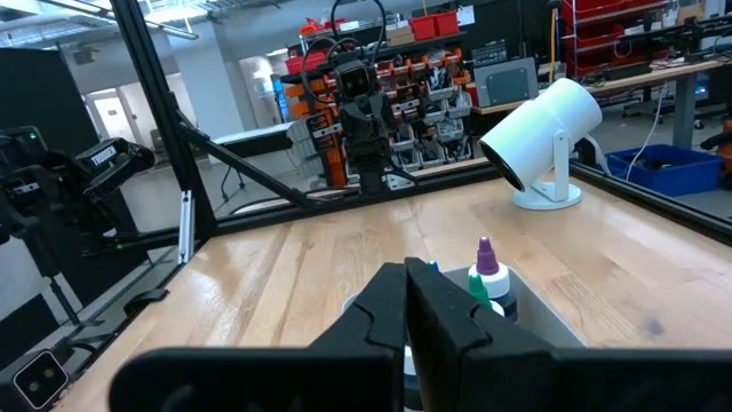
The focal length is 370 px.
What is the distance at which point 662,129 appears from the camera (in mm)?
3061

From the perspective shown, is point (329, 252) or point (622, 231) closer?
point (622, 231)

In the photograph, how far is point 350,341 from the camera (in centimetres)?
6.0

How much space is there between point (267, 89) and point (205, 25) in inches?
40.52

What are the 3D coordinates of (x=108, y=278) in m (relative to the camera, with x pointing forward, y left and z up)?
(2.662, 1.874, -0.507)

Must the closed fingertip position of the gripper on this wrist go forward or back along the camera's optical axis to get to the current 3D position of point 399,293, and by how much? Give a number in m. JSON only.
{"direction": "back", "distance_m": 0.028}

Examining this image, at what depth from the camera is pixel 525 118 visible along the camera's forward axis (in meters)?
0.539

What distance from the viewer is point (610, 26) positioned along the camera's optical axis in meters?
3.867

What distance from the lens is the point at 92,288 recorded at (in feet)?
8.197

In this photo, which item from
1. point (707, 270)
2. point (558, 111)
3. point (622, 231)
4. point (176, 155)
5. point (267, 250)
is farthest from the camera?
point (176, 155)

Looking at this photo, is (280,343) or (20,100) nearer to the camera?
(280,343)

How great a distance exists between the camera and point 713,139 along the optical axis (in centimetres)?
231.7

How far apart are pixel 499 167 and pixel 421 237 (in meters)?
0.184

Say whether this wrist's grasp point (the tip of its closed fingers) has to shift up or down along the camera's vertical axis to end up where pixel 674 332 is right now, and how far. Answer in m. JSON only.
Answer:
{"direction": "down", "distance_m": 0.083}

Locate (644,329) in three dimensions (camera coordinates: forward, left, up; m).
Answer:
(0.311, -0.233, -0.102)

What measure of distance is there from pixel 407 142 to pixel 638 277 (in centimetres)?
197.1

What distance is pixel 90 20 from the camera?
3.891 meters

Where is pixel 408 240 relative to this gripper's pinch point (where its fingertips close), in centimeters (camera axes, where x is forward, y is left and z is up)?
(45.9, -5.2, -3.1)

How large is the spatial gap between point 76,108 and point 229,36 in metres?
2.406

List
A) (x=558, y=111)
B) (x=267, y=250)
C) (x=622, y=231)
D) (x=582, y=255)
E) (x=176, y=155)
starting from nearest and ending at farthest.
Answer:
1. (x=582, y=255)
2. (x=622, y=231)
3. (x=558, y=111)
4. (x=267, y=250)
5. (x=176, y=155)

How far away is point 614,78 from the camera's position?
7.771 feet

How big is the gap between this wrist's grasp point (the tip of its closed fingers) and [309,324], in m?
0.339

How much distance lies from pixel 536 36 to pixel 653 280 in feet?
13.765

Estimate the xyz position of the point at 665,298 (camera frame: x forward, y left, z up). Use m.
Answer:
(0.339, -0.273, -0.082)

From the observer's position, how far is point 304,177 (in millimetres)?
2921

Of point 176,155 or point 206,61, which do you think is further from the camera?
point 206,61

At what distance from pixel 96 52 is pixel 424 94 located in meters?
3.813
